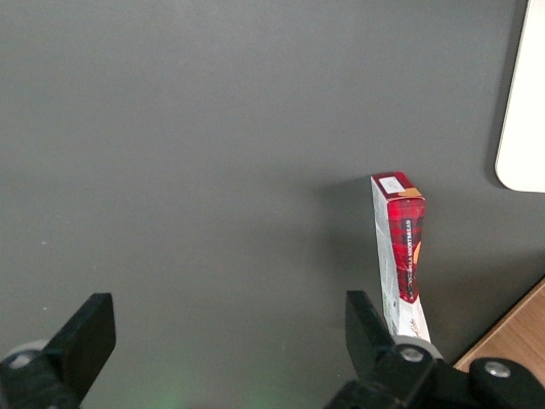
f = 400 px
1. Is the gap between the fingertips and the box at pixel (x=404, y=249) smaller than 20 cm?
nope
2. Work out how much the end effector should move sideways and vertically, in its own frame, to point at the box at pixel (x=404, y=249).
right by 17.6 cm and down by 8.1 cm
